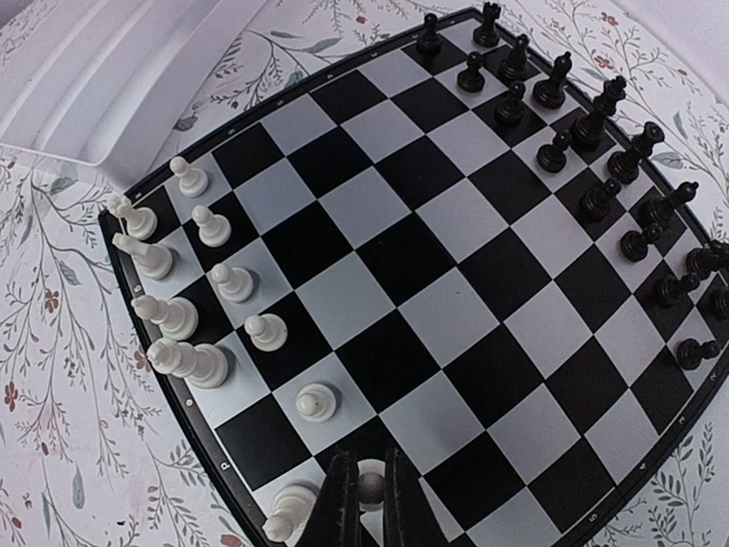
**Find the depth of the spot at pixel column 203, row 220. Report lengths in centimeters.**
15.7 cm.

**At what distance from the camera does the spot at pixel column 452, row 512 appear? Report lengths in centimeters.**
13.3 cm.

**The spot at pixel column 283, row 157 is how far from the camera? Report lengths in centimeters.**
18.8 cm.

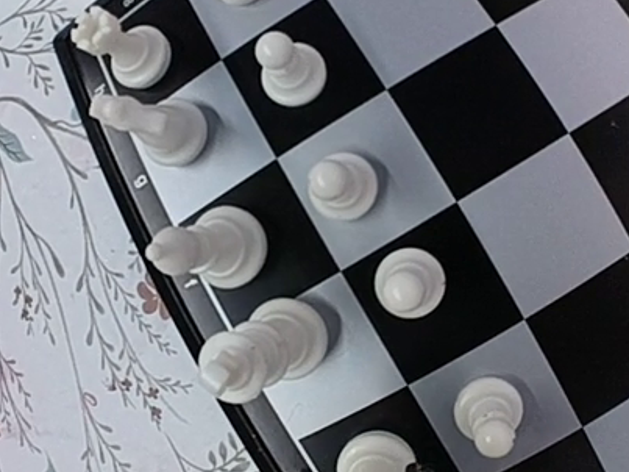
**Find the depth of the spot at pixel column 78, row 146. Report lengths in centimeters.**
16.4 cm.

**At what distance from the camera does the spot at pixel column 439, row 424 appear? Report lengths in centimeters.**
11.9 cm.

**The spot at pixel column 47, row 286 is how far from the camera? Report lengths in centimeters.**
16.7 cm.

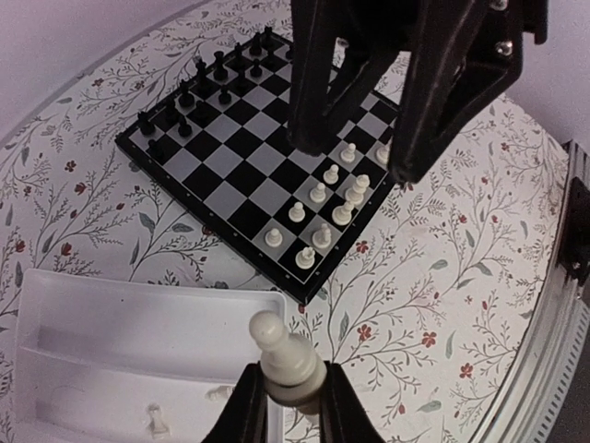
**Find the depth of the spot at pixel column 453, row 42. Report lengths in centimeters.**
6.4 cm.

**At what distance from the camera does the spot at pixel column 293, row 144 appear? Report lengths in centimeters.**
10.6 cm.

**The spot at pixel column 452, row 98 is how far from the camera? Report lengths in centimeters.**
8.9 cm.

